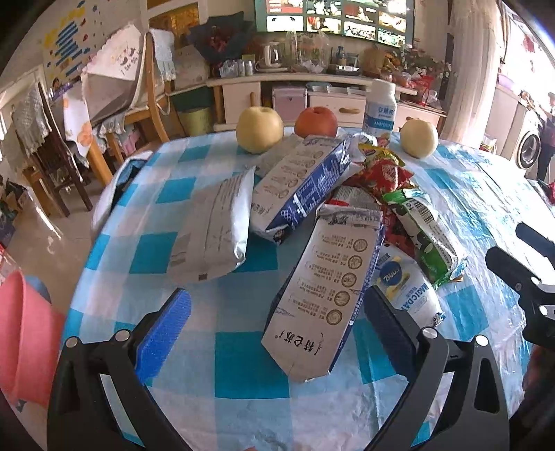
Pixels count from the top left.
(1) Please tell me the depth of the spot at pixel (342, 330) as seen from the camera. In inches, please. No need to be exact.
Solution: 5 in
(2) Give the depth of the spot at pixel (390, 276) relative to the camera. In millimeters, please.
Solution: 161 mm
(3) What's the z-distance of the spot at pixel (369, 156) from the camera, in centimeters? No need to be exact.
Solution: 28 cm
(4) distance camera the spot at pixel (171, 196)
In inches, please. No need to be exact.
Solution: 11 in
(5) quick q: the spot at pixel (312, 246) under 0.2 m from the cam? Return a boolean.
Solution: true
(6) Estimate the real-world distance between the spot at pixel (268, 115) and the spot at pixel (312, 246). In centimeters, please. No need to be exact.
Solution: 23 cm
